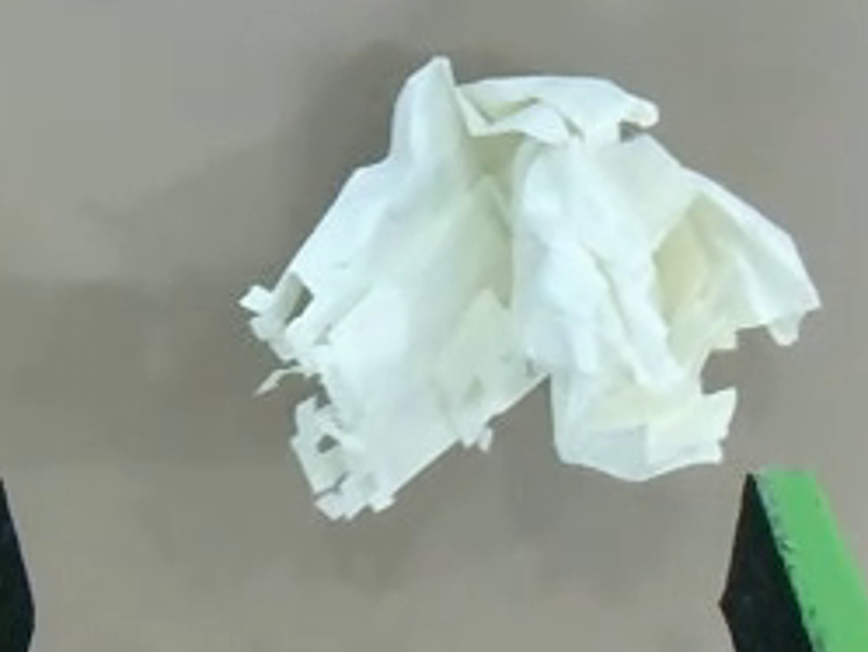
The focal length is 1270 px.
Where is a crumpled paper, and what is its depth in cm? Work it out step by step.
Position in the image: (528, 287)
Endpoints: (379, 512), (657, 145)
Span in pixels = √((657 − 379)² + (512 − 145)²) = 460 px
Actual span ≈ 6.3 cm
Depth = focal length × actual span / span in pixels = 1270 × 6.3 / 460 = 17.4 cm
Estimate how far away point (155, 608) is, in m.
0.201
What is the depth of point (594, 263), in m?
0.156
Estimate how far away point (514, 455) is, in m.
0.194
